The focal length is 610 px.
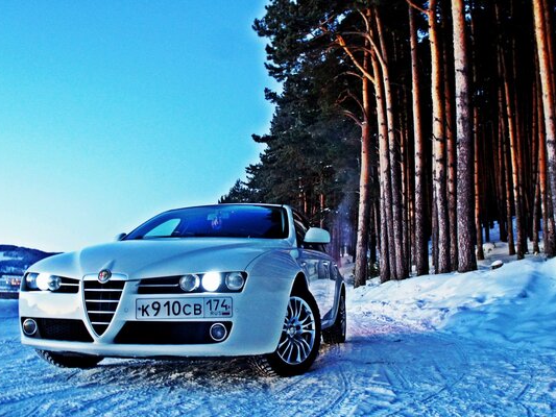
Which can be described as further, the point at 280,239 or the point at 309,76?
the point at 309,76

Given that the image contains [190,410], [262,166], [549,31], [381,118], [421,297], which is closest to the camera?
[190,410]

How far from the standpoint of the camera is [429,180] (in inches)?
1344

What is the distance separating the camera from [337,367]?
5124 millimetres

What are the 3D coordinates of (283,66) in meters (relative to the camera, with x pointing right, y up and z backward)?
(0.22, 6.10, -26.06)

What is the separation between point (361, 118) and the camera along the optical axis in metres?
24.6

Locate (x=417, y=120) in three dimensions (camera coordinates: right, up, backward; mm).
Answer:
(4072, 2568, -17681)

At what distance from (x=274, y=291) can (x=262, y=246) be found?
1.89 ft

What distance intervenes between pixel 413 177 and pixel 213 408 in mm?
27149

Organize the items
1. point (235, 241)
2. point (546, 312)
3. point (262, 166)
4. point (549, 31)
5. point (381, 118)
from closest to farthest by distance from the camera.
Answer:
point (235, 241)
point (546, 312)
point (549, 31)
point (381, 118)
point (262, 166)

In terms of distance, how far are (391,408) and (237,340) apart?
111 cm

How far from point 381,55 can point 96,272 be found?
1703cm

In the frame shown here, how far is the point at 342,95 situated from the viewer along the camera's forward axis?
23883 millimetres

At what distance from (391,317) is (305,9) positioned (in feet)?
40.3

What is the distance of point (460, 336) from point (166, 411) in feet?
16.3

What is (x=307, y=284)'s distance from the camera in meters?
5.13

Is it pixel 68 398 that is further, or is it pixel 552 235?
pixel 552 235

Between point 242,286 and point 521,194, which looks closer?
point 242,286

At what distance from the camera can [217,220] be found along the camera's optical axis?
584 cm

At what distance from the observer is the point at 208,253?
438 centimetres

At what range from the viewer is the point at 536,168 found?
2135cm

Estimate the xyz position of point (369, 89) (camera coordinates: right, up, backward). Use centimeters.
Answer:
(345, 449, -2283)

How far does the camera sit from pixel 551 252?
640 inches
